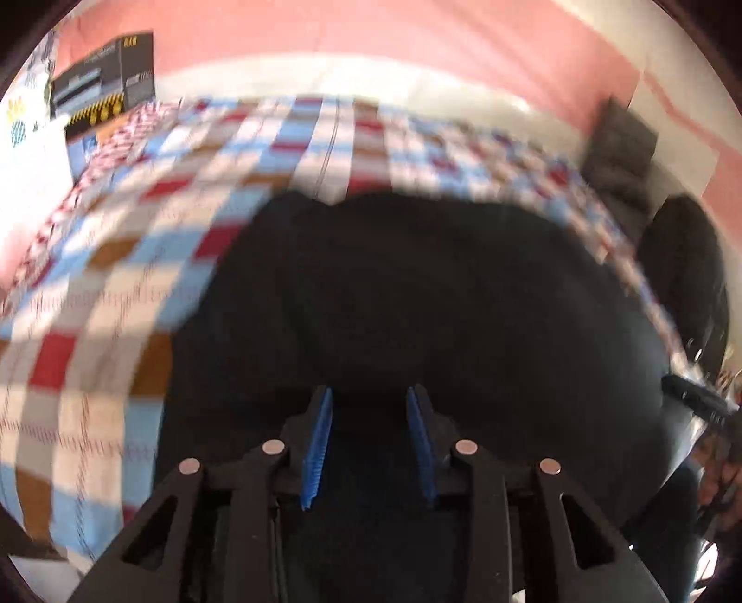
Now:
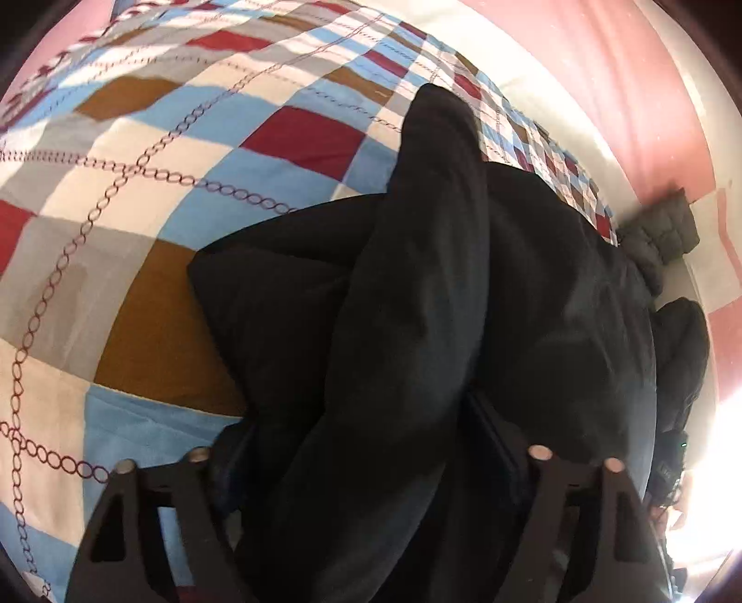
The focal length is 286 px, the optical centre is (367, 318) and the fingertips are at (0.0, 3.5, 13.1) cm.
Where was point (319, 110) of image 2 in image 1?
[234, 222]
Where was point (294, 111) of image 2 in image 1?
[217, 230]
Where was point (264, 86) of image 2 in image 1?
[194, 219]
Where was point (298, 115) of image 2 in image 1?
[220, 232]
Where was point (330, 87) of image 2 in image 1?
[240, 197]
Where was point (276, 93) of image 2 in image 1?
[203, 222]
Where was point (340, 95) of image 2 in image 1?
[249, 200]
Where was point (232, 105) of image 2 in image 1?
[178, 240]
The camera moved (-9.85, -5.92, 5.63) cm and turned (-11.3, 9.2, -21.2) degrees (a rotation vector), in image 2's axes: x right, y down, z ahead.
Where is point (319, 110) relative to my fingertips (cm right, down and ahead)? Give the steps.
In image 1: (234, 222)
Lens distortion: too large to triangulate
Depth ≈ 18.1 cm
Right of the camera ≈ -3.8 cm
Down from the camera ≈ -16.6 cm
Offset = (right, down, depth) - fingertips = (-3.8, -16.6, 18.1) - (0.0, 3.5, 13.1) = (-3.8, -20.1, 5.0) cm
Between the fingers? no
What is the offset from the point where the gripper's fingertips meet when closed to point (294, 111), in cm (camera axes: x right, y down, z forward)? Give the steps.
In image 1: (217, 230)
Lens distortion: too large to triangulate
Depth ≈ 16.7 cm
Right of the camera ≈ -5.5 cm
Down from the camera ≈ -15.4 cm
Offset = (right, down, depth) - fingertips = (-5.5, -15.4, 16.7) - (0.0, 3.5, 13.1) = (-5.5, -18.9, 3.6) cm
Between the fingers? no
